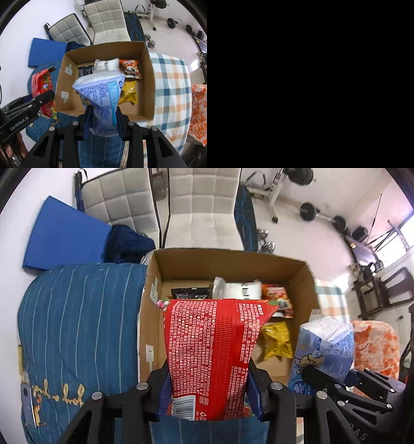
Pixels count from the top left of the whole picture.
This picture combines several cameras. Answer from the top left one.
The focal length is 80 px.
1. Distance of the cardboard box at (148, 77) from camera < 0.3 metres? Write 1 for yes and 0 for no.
1
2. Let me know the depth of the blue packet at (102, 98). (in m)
0.09
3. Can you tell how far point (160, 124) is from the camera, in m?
0.24
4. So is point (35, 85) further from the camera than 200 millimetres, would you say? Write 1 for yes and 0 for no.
0
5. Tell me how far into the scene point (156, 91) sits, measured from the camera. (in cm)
27
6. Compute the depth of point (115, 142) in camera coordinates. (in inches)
11
